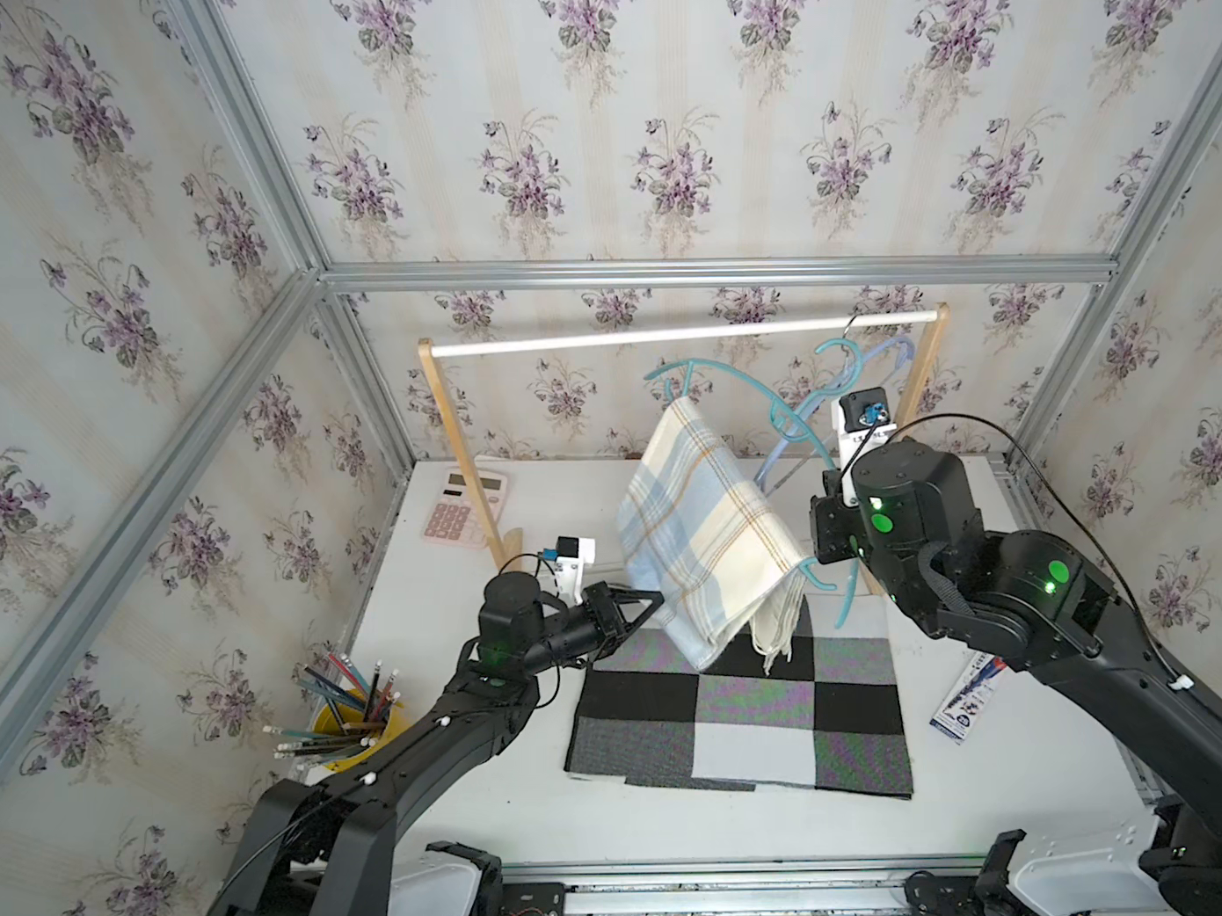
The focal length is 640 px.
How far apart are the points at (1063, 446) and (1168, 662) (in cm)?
87.1
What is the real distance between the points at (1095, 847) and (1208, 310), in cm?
71.1
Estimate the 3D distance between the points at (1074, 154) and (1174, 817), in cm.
82.7
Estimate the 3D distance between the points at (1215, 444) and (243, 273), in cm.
127.9
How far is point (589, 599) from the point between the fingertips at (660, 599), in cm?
11.0
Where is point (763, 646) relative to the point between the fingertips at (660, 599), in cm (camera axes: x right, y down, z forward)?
12.7, 5.6, -1.6
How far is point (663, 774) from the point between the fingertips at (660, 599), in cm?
24.2
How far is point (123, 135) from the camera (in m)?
0.653
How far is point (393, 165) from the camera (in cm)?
87.2
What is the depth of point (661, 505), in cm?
78.7
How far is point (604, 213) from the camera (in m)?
0.936
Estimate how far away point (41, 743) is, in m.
0.575
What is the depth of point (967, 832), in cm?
82.8
